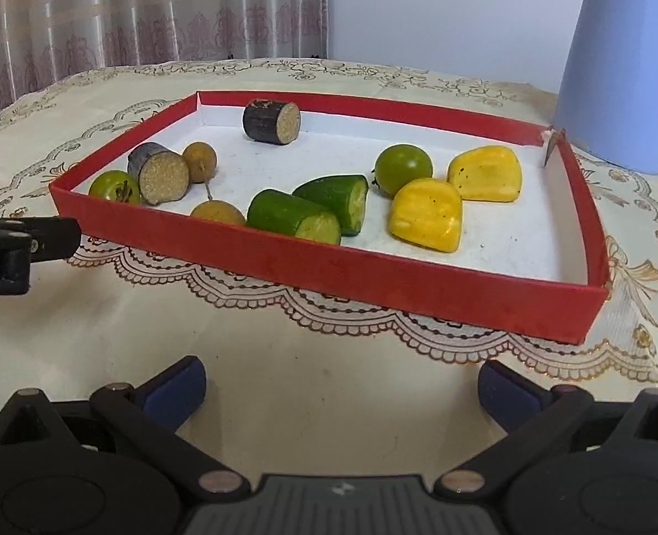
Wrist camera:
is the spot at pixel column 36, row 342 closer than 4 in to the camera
No.
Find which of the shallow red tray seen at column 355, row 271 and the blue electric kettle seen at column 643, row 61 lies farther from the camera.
The blue electric kettle.
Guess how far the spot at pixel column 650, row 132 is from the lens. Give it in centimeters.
29.7 cm.
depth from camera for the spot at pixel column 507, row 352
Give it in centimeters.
16.2 cm.
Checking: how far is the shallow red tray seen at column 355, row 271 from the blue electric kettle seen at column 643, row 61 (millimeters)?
356 mm.
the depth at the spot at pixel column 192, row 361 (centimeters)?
12.3 cm.
